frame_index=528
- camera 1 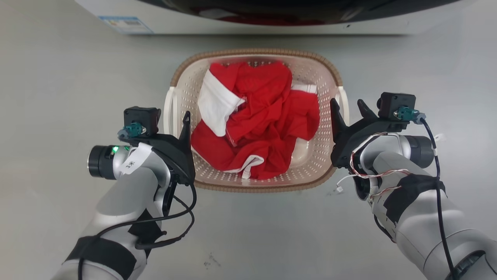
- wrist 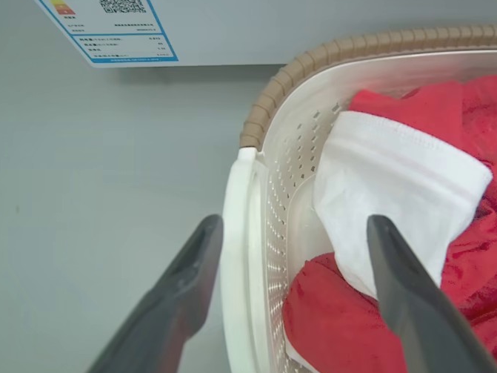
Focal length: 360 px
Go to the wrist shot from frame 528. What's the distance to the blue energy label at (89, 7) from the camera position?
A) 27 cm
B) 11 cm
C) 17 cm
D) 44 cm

A

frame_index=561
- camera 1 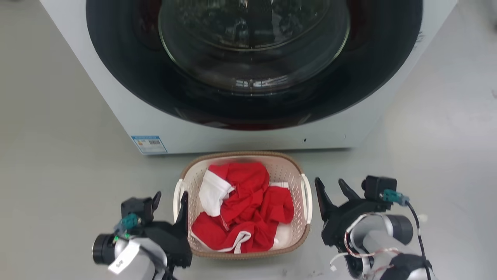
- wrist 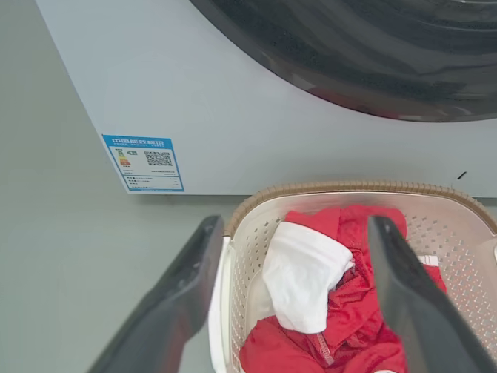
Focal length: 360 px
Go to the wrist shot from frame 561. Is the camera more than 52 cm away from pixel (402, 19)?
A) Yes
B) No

B

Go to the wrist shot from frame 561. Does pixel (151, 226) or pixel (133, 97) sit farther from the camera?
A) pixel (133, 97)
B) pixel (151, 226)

B

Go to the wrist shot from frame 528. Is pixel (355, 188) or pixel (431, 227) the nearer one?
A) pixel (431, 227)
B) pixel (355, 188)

A

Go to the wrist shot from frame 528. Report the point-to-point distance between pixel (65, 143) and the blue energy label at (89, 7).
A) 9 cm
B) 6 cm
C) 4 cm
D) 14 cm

D

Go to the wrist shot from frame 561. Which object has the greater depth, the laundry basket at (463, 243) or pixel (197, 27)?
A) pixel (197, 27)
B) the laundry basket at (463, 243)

B

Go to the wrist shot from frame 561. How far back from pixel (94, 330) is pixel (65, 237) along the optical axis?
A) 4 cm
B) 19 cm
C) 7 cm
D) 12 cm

C

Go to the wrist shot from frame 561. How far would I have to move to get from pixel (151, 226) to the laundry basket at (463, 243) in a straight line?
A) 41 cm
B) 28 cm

A

